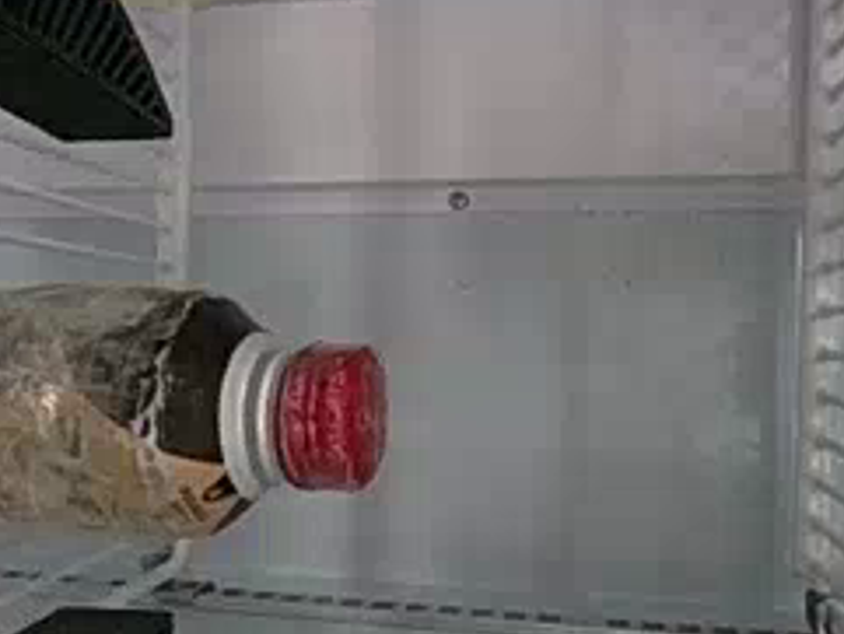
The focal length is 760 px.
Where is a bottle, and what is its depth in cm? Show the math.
Location: (78, 408)
Endpoints: (118, 525), (128, 287)
Apparent size = √((128 − 118)² + (525 − 287)²) = 238 px
True size ≈ 6.1 cm
Depth = focal length × true size ÷ apparent size = 760 × 6.1 ÷ 238 = 19.5 cm
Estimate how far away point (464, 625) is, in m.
0.310
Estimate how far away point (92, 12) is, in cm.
15.3
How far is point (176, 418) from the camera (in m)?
0.178
